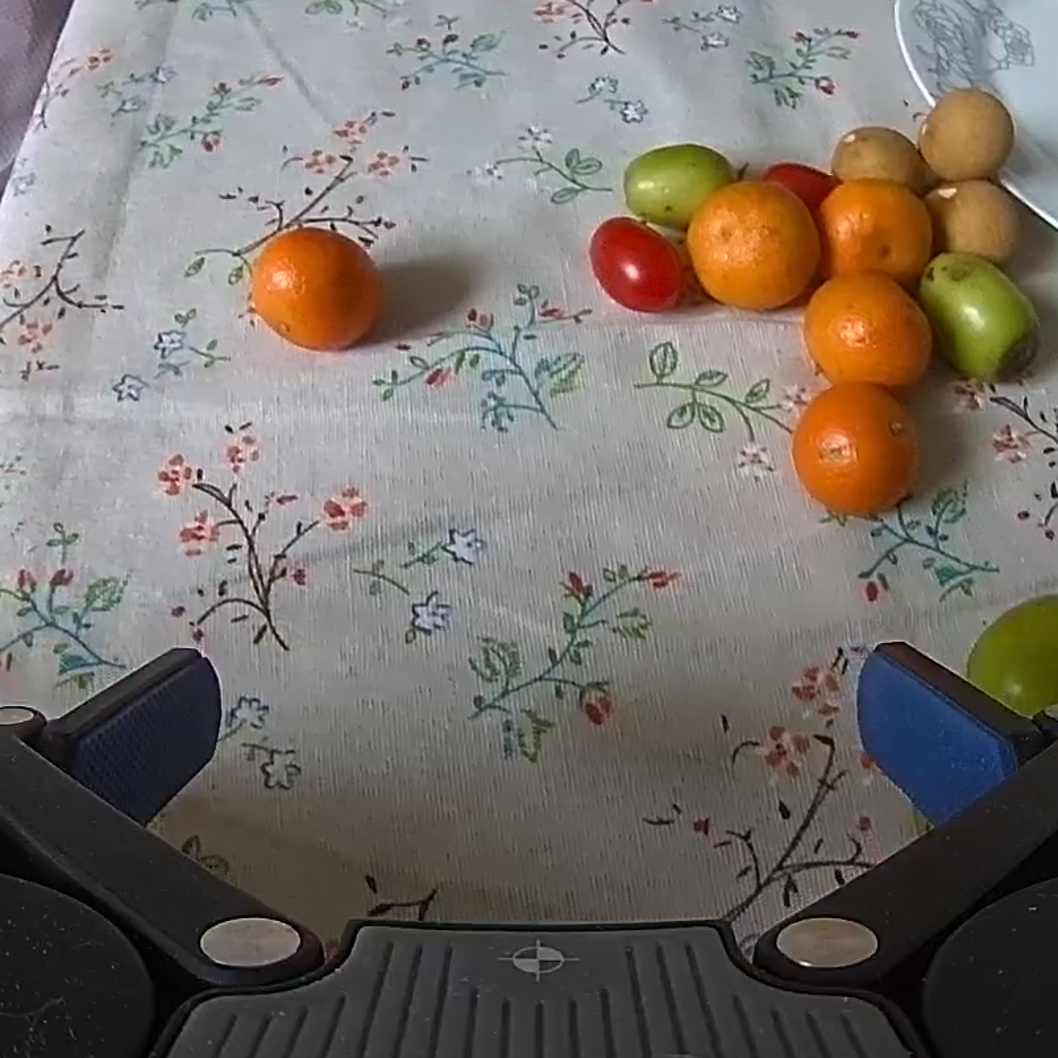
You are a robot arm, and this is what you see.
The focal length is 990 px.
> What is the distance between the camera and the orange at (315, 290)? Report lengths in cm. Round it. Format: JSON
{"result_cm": 24}
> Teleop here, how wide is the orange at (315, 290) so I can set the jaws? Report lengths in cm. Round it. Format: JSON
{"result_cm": 3}
